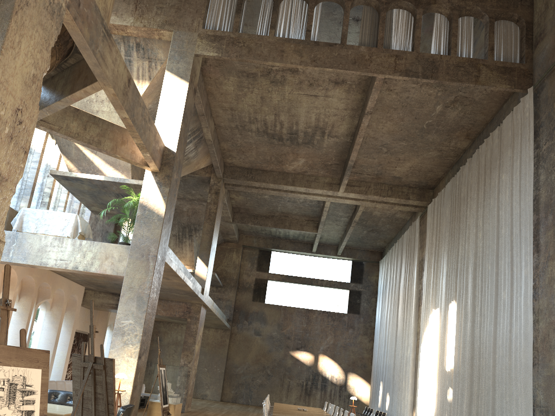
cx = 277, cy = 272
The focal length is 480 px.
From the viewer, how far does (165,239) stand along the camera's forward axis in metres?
10.7

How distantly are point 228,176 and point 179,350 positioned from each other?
37.9 ft

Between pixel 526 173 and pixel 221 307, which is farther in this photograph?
pixel 221 307

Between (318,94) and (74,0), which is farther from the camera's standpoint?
(318,94)

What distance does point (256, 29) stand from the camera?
17119mm

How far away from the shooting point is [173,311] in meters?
17.3

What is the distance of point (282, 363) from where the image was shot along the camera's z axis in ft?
86.1

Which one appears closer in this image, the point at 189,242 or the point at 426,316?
the point at 426,316

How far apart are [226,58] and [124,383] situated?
7758 millimetres

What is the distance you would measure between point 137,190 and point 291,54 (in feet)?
18.0

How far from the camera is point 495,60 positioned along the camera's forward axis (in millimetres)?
11660

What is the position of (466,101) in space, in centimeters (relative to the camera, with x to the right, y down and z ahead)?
(505, -457, 1270)

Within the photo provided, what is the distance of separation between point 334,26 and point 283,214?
29.5 ft

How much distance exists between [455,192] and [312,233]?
946cm

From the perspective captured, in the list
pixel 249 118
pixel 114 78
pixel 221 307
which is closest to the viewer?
pixel 114 78

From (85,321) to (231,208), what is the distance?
852 centimetres

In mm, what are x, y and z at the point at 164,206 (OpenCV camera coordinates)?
(-2484, -1446, 10472)

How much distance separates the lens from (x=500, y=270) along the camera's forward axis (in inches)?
444

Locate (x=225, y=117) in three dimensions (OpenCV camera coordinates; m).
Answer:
(-1.65, -4.91, 15.06)

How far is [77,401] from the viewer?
4891 mm

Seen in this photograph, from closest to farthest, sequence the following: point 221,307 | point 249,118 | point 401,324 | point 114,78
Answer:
point 114,78 → point 249,118 → point 401,324 → point 221,307

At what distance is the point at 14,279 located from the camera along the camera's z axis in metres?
12.6

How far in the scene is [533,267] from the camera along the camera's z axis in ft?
33.1
